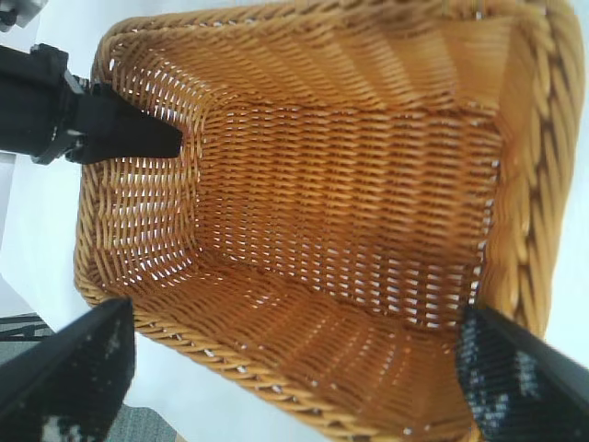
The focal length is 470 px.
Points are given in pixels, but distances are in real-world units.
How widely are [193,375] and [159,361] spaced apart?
0.152ft

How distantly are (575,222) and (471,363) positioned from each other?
0.605ft

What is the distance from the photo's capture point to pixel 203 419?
404 mm

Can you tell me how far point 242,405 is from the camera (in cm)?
38.1

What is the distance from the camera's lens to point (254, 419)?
0.372m

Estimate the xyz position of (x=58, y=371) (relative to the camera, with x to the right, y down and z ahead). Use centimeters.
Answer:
(-4.2, 2.9, 8.4)

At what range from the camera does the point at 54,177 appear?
0.571 m

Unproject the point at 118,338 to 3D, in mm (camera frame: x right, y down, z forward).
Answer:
(-41, 29, 109)

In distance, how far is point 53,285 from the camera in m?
0.555

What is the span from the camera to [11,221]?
625mm

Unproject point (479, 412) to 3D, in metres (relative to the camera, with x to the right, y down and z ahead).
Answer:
(0.042, 0.047, 0.110)

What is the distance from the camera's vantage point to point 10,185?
63.1cm

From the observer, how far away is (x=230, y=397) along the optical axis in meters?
0.389

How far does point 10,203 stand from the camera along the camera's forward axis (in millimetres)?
630
